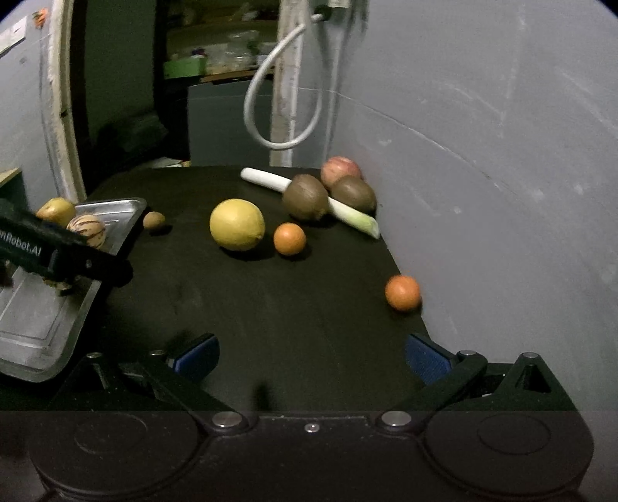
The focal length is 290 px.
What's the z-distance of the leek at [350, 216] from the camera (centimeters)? Approximately 35 cm.
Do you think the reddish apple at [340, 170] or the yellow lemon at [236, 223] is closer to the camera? the yellow lemon
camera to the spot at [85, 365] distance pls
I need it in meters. Looks like 0.07 m.
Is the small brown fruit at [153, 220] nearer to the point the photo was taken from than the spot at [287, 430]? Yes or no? no
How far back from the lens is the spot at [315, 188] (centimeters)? Close to 34 cm.
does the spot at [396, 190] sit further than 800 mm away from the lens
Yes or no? no
